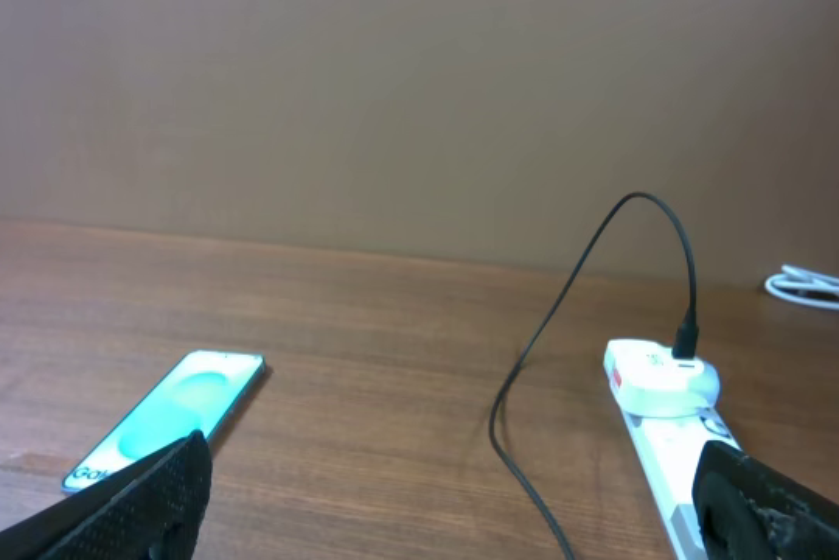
* **the phone offset from gripper (L/R):** 194 mm left.
* **the phone distance along gripper axis:** 240 mm.
